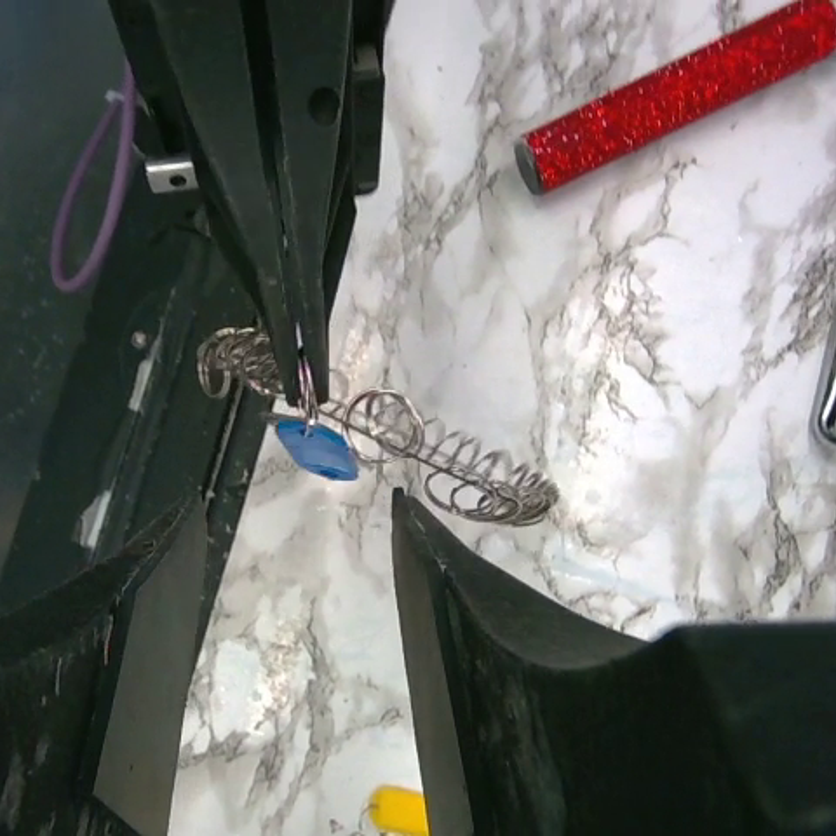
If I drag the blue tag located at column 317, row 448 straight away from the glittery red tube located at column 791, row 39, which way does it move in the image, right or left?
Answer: Left.
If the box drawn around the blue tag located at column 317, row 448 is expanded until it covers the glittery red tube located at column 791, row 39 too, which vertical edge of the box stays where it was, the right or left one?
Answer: Left.
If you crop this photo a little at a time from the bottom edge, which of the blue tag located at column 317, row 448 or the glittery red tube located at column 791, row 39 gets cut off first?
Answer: The blue tag.
